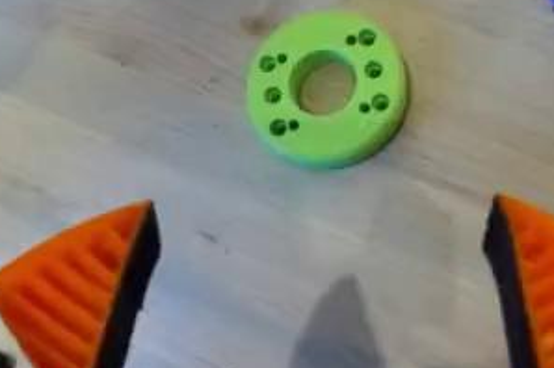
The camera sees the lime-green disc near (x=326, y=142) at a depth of 367 millimeters.
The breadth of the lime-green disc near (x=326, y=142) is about 89 millimeters.
